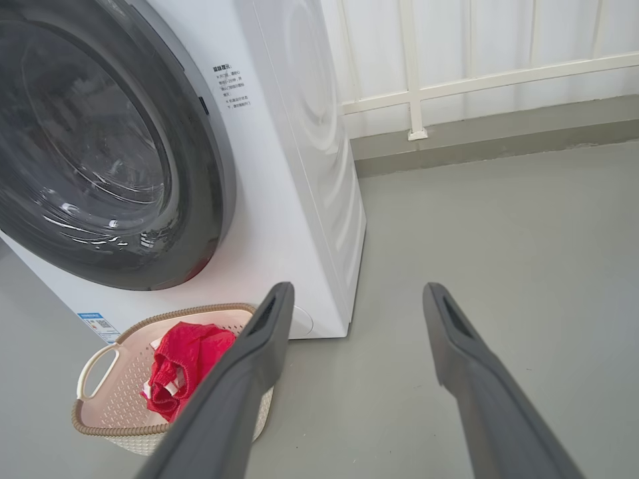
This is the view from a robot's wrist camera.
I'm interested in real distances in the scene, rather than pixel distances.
How far is the point at x=535, y=368 located from the point at x=618, y=279? Answer: 0.306 m
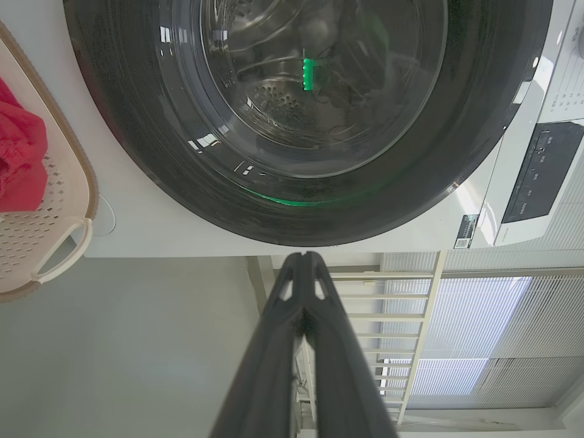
How far is the point at x=580, y=38 located from the point at x=535, y=185? Answer: 0.201 m
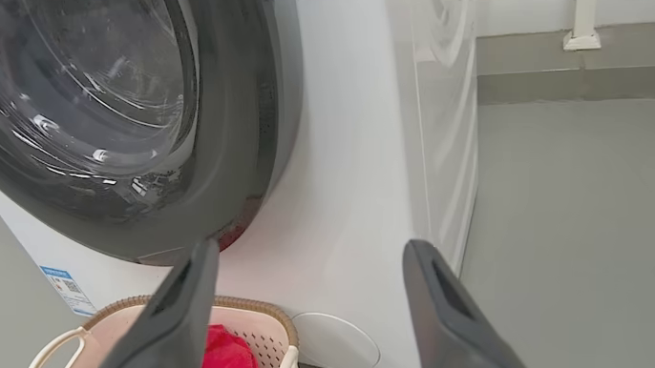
How far is the point at x=81, y=194 located from the point at x=111, y=237? Answer: 0.059 m
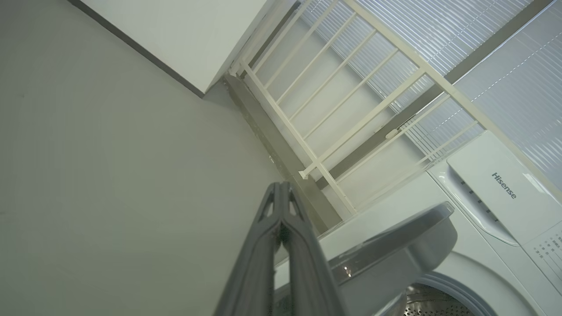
How far is the point at x=225, y=262 located from the point at x=462, y=170? Answer: 0.769 m
